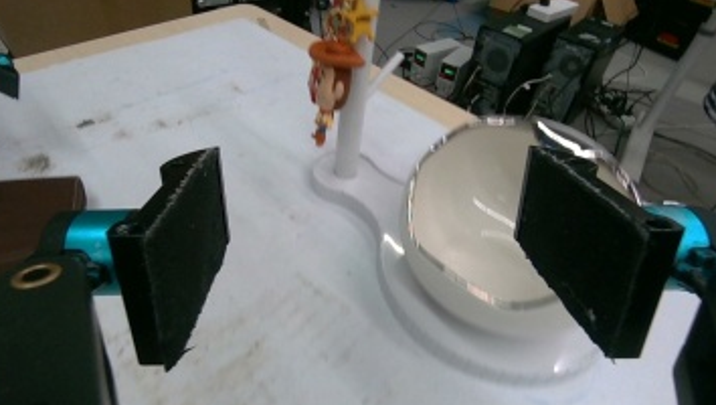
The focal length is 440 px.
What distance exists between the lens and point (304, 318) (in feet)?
0.939

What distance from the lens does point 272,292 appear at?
298 mm

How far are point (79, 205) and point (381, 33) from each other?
2244 mm

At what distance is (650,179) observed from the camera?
5.146 feet

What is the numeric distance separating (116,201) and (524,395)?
1.068ft

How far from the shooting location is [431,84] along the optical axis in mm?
1866

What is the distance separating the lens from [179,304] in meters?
0.081

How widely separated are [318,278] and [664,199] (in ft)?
5.170

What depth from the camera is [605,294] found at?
8.9cm

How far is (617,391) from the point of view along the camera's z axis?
276 millimetres

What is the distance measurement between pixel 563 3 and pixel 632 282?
189.7 centimetres

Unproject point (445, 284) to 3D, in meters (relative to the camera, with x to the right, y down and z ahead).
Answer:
(0.047, 0.044, 0.241)

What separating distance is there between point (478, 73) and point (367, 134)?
129.5cm

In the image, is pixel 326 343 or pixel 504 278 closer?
pixel 326 343

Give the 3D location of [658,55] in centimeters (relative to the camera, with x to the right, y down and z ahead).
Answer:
(163.0, -79.9, 245.0)

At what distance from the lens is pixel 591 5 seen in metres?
2.134

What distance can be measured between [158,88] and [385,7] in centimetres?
241.9

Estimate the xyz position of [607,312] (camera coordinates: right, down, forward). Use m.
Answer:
(0.049, 0.022, 0.088)

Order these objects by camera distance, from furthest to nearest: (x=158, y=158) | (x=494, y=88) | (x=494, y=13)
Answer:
1. (x=494, y=13)
2. (x=494, y=88)
3. (x=158, y=158)

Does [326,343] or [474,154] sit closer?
[326,343]

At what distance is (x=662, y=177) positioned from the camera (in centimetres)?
158.3

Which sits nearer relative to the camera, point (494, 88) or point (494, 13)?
point (494, 88)

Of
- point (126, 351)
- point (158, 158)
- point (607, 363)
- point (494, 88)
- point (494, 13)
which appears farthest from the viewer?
point (494, 13)
